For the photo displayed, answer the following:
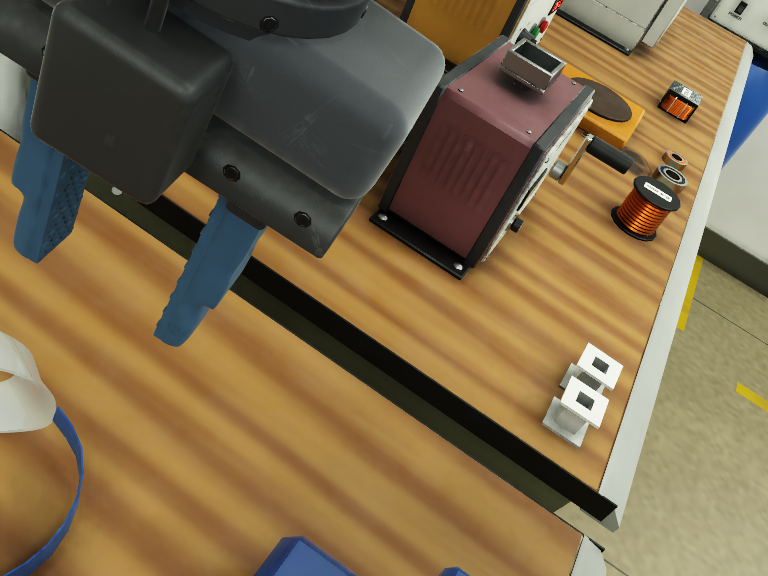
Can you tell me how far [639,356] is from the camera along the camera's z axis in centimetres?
80.0

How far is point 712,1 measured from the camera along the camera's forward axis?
2172 mm

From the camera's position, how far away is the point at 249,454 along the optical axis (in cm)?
54.5

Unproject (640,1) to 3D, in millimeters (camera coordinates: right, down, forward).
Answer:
(508, -568, 1446)

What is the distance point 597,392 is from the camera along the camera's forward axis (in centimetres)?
67.8

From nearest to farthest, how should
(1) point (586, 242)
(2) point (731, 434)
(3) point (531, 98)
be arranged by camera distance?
(3) point (531, 98), (1) point (586, 242), (2) point (731, 434)

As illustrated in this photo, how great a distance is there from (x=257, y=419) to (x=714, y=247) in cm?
249.2

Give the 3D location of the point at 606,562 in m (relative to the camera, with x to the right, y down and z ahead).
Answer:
(0.486, 0.600, 1.596)

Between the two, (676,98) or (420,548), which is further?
(676,98)

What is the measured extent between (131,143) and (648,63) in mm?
1539

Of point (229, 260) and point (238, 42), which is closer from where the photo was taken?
point (238, 42)

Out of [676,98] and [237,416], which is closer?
[237,416]

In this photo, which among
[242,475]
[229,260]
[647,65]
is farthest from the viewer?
[647,65]

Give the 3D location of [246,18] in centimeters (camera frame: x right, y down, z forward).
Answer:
(-2.8, -5.5, 14.8)

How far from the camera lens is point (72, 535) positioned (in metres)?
0.460

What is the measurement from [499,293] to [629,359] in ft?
0.518

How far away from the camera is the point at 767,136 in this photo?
2.419 meters

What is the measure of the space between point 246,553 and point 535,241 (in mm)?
536

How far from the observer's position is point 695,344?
2.303 m

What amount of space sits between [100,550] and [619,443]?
1.532ft

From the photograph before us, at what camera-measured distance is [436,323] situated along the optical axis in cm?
72.0

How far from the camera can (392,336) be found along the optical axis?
0.685m

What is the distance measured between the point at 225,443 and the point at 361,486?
108 mm
